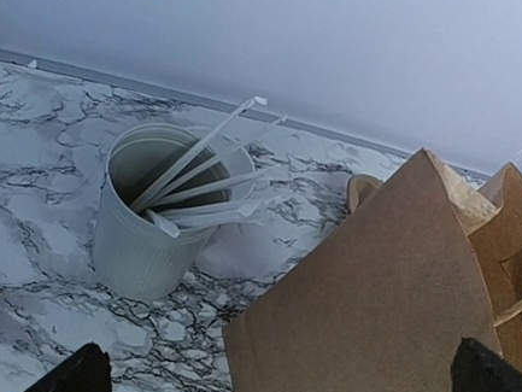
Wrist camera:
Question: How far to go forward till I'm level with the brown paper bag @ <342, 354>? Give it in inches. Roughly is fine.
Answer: 4

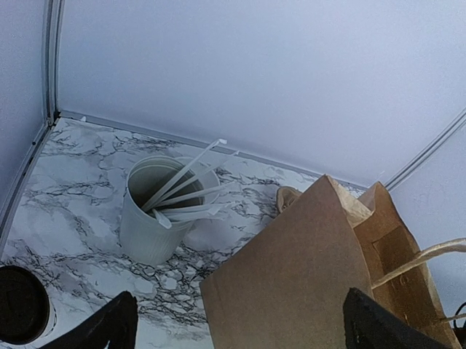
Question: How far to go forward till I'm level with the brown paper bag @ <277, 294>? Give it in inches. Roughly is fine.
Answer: 3

